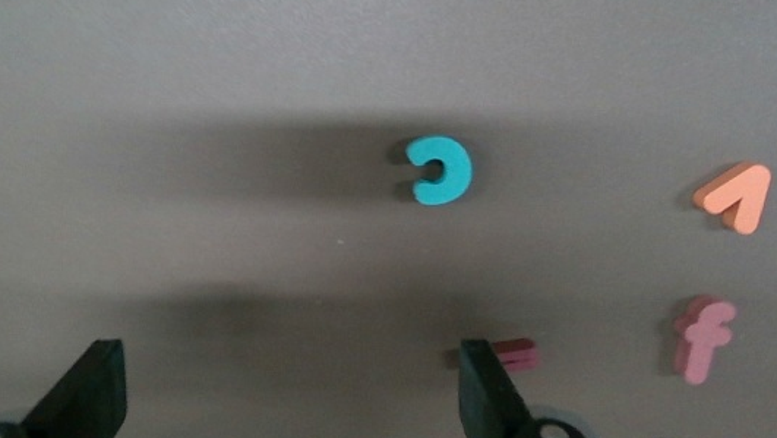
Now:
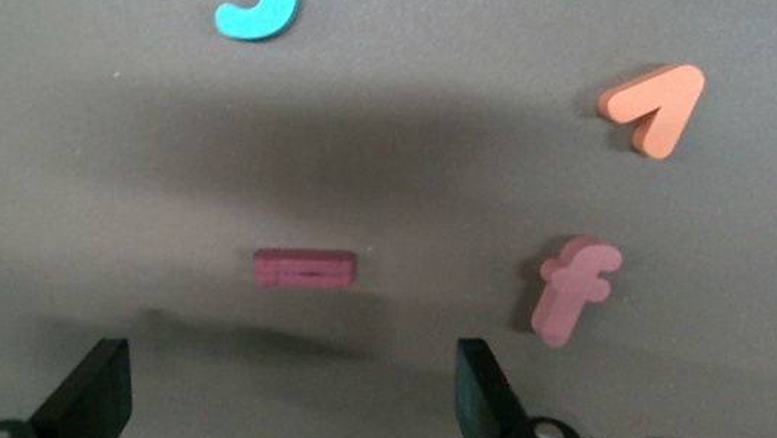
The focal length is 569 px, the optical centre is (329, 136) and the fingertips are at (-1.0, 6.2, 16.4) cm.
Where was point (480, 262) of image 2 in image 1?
[627, 328]
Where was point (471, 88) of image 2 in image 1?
[601, 206]
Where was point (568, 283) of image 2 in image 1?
[698, 335]
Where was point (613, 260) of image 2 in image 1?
[729, 312]
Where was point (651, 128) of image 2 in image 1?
[738, 213]
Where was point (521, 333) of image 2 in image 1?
[667, 376]
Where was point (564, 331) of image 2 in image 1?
[701, 371]
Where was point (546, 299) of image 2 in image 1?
[683, 348]
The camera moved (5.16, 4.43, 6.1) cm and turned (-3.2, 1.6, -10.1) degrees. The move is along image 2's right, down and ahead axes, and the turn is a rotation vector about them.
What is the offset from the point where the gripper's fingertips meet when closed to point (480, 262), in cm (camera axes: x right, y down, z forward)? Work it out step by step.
Match in image 1: (627, 328)
Lens distortion: small
With the camera's turn undone = (627, 328) rotated by (3.2, -1.6, 10.1) degrees = (568, 337)
Shift in x = 568 - 480 = 88 px
Pixels from centre = 568 - 329 = 239 px
Depth = (focal length · move right - pixels from centre · move ahead) / shift = (569 · 5.16 - 239 · 6.1) / 88 = (2936.04 - 1457.9) / 88 = 1478.14 / 88 = 16.8 cm
Right of the camera = (x - centre x) · depth / focal length = (480 - 329) · 16.8 / 569 = 4.5 cm
Down from the camera = (y - centre y) · depth / focal length = (262 - 136) · 16.8 / 569 = 3.7 cm
Offset = (right, down, depth) - fingertips = (4.5, 3.7, 16.8) - (-1.0, 6.2, 16.4) = (5.5, -2.5, 0.4) cm
Between the fingers? no
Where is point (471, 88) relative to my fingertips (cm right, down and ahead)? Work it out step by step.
Match in image 1: (601, 206)
Lens distortion: small
With the camera's turn undone = (601, 206) rotated by (3.2, -1.6, 10.1) degrees = (567, 218)
Shift in y = 218 - 88 = 130 px
Pixels from centre = 218 - 136 = 82 px
Depth = (focal length · move down - pixels from centre · move ahead) / shift = (569 · 4.43 - 82 · 6.1) / 130 = (2520.67 - 500.2) / 130 = 2020.47 / 130 = 15.5 cm
Right of the camera = (x - centre x) · depth / focal length = (471 - 329) · 15.5 / 569 = 3.9 cm
Down from the camera = (y - centre y) · depth / focal length = (88 - 136) · 15.5 / 569 = -1.3 cm
Offset = (right, down, depth) - fingertips = (3.9, -1.3, 15.5) - (-1.0, 6.2, 16.4) = (4.9, -7.5, -0.9) cm
Between the fingers? no
